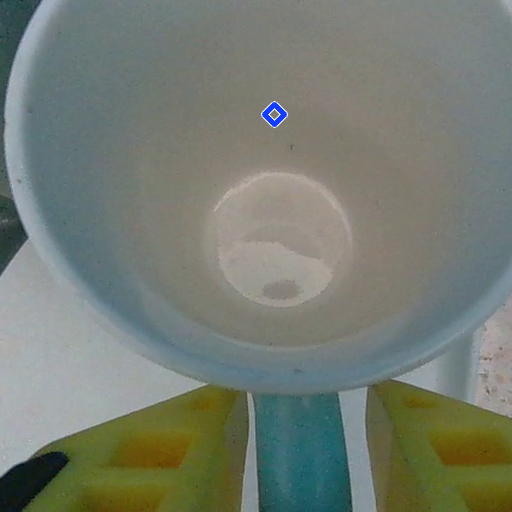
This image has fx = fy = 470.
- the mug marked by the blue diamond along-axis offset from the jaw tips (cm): 5.4
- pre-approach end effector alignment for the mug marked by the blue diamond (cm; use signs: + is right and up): [-0.8, 4.4]
